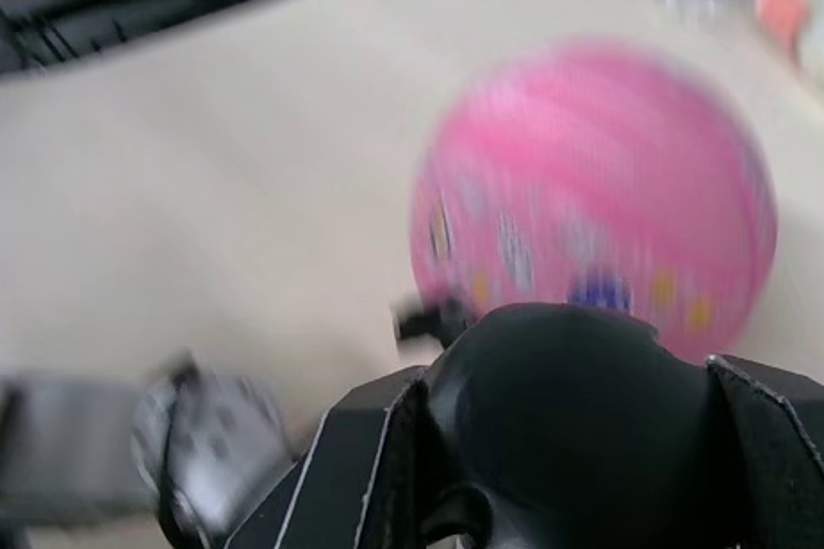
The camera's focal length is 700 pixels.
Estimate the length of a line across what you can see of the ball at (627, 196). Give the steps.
Actual span ≈ 17.2 cm
Opposite edges: (429, 151), (777, 230)
Span in the image = sqrt((777 - 429)^2 + (230 - 151)^2) = 357 px
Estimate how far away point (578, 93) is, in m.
0.297
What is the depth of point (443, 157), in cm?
33.4
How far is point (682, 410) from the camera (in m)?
0.084
